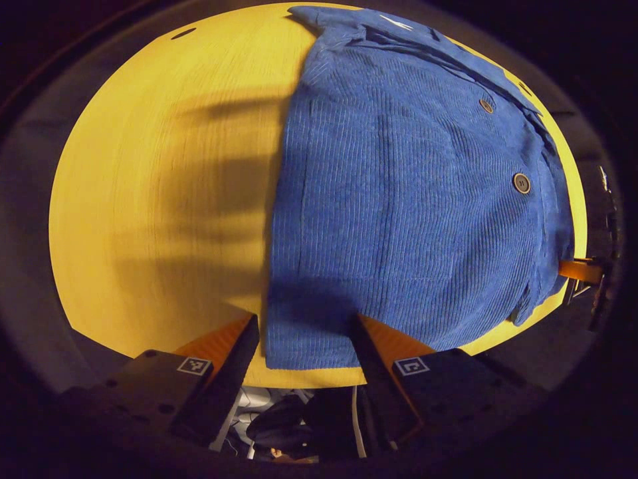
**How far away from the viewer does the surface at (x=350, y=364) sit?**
roughly 15.4 cm

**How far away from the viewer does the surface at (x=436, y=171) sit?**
roughly 13.7 cm

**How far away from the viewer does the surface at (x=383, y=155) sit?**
roughly 13.3 cm

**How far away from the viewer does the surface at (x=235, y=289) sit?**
roughly 14.4 cm

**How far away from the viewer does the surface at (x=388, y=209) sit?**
roughly 13.8 cm

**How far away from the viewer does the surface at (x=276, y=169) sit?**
roughly 13.6 cm

